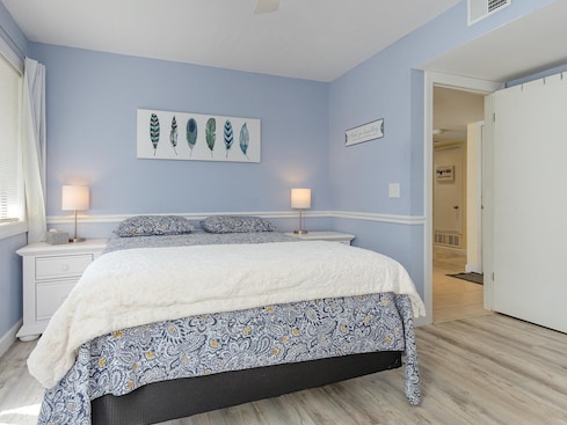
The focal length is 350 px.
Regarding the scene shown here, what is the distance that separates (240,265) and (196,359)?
1.38 ft

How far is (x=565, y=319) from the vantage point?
2811 mm

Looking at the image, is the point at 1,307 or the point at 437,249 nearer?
the point at 1,307

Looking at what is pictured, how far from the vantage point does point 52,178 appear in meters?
3.00

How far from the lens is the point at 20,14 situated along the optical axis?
2461 mm

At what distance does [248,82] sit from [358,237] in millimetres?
2037

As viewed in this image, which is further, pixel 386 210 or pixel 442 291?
pixel 442 291

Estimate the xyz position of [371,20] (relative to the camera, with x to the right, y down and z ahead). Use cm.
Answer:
(67, -148, 266)

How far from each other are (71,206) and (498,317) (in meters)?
3.82

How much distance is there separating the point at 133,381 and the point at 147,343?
0.46 feet

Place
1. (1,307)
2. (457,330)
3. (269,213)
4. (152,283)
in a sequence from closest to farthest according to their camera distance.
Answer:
(152,283), (1,307), (457,330), (269,213)

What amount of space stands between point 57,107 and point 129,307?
8.37 ft

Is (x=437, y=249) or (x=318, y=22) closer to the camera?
(x=318, y=22)

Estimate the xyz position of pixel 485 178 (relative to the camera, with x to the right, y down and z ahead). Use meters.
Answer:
(1.95, -0.33, 3.45)

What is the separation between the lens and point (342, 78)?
3841mm

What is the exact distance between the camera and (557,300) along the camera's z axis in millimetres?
2860

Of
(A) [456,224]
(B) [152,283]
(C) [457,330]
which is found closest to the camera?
(B) [152,283]

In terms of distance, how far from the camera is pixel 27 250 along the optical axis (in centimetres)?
248

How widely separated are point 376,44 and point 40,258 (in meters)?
3.28

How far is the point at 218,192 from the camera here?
362 cm

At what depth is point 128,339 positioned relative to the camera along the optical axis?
133 cm

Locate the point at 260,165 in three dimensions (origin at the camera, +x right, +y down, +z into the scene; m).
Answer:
(-0.26, -0.53, 3.80)

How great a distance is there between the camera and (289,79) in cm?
390
